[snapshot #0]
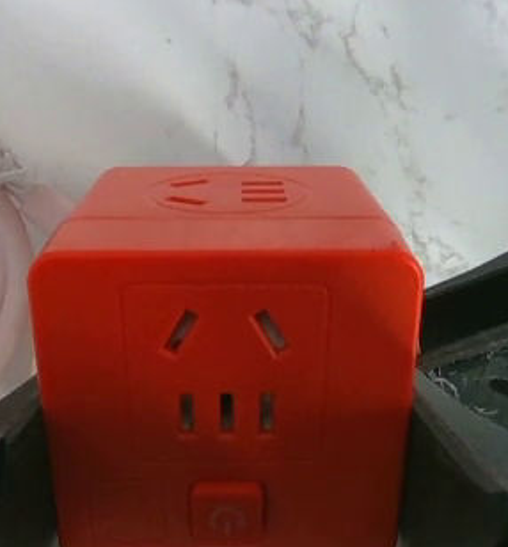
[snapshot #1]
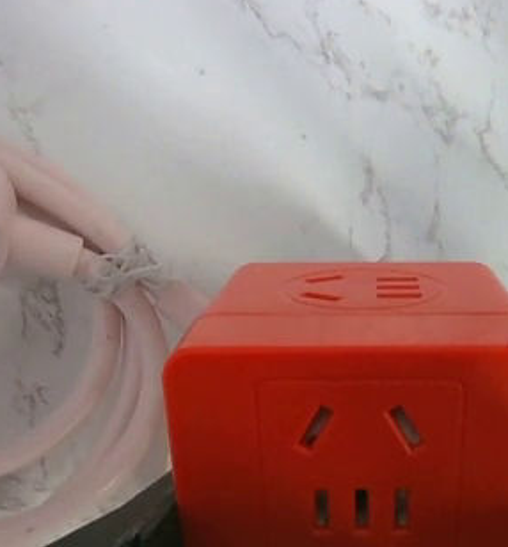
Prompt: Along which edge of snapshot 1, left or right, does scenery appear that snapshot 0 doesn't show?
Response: left

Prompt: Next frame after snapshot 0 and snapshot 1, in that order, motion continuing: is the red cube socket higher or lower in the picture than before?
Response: lower

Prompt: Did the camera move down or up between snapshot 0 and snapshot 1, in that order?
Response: up

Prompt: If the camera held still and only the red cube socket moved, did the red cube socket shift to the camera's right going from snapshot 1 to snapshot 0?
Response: no

